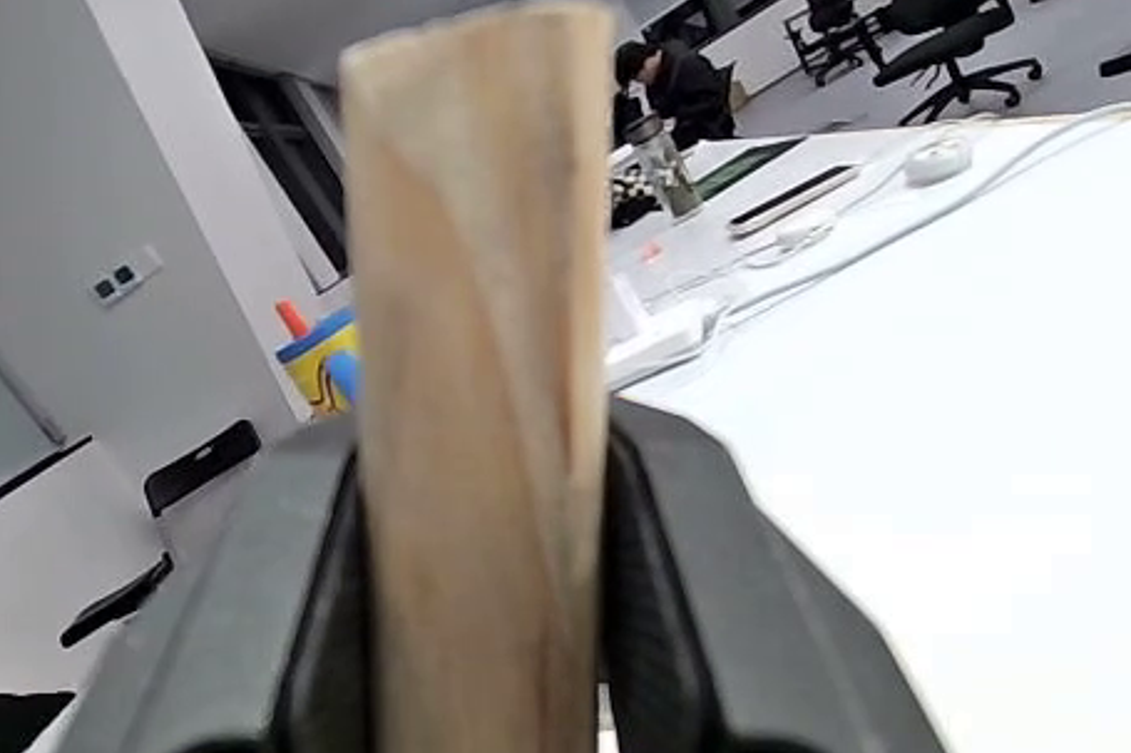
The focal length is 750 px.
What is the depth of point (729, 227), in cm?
101.2
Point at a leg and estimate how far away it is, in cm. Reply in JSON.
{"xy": [476, 180], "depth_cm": 6.5}
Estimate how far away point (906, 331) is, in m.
0.49
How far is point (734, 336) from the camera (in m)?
0.67
